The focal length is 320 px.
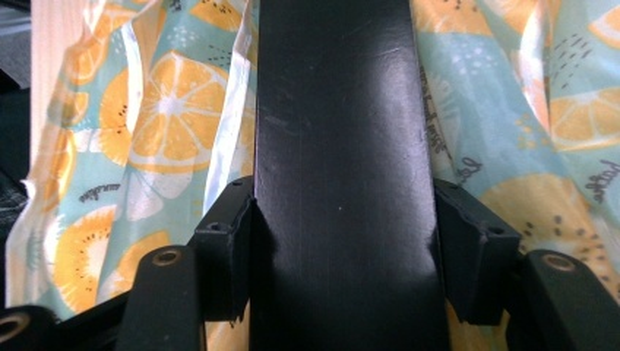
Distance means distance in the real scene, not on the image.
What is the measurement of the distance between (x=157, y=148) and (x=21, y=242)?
0.077m

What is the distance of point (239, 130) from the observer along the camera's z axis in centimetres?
12.6

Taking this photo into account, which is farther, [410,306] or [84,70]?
[84,70]

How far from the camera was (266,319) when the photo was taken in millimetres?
79

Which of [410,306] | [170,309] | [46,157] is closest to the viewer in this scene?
[170,309]

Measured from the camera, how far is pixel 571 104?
0.329 ft

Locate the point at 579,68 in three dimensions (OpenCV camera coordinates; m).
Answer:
(0.085, -0.034, 0.099)

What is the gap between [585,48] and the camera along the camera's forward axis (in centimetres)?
9.8

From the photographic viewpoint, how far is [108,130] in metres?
0.148

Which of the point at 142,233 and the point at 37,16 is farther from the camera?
the point at 37,16

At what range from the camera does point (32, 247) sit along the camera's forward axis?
135 mm

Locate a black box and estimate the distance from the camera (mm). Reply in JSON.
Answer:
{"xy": [344, 146], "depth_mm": 90}

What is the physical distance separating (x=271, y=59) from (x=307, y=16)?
2.1 centimetres

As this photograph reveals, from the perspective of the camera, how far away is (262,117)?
9.4cm

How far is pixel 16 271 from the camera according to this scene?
0.430 feet

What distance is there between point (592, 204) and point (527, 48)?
57 millimetres

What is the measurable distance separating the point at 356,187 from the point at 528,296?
0.044 meters

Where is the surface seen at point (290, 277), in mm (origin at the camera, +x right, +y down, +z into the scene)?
(-5, 26, 82)
